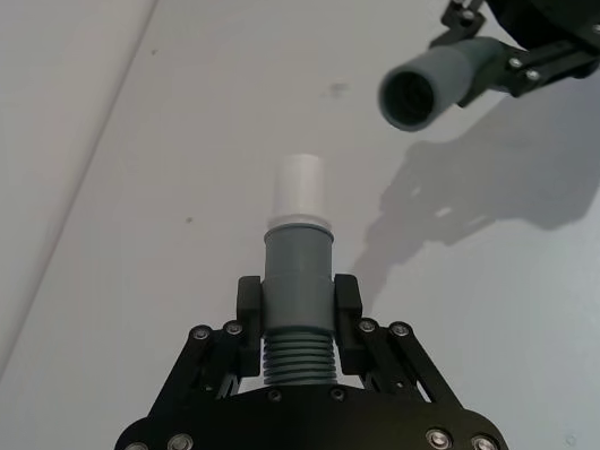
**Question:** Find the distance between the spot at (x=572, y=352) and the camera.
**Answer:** 0.251 meters

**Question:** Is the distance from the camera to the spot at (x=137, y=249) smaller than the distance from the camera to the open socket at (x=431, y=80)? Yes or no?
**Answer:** No

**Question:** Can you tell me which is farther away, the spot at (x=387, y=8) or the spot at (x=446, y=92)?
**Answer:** The spot at (x=387, y=8)

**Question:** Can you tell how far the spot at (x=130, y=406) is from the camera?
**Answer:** 0.310 meters

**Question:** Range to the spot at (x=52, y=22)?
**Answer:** 0.407 meters

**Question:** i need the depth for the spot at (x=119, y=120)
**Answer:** 0.455 meters

